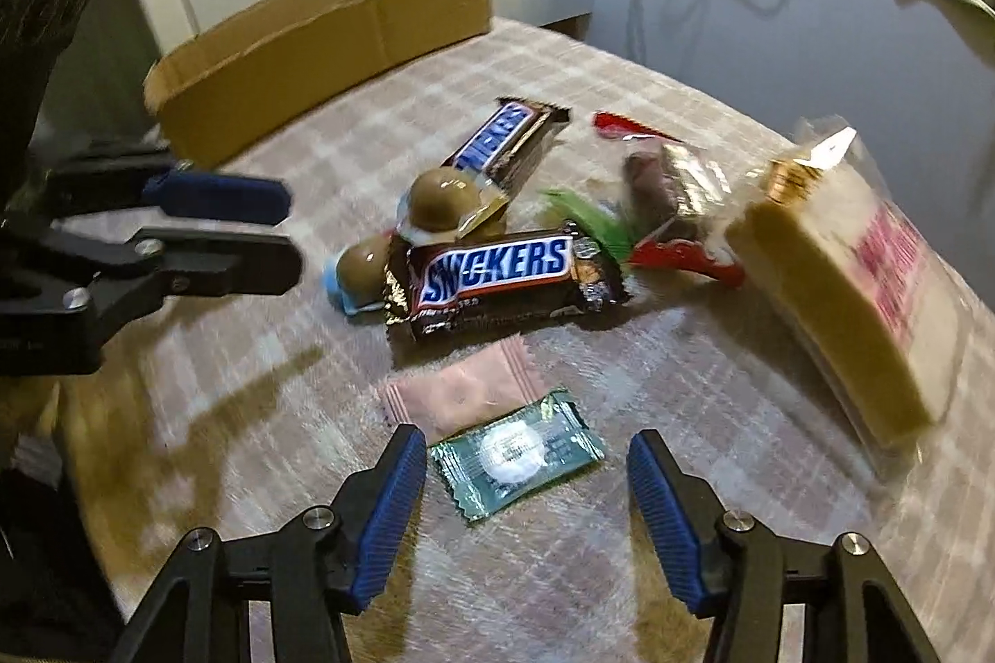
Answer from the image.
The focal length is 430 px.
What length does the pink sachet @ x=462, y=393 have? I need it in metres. around 0.049 metres
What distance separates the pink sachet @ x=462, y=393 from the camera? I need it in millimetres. around 130 millimetres
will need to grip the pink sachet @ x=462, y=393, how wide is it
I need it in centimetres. around 2.1 centimetres
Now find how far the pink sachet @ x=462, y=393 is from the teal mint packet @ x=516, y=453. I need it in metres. around 0.025 metres
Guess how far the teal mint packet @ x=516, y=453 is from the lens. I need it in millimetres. around 120 millimetres
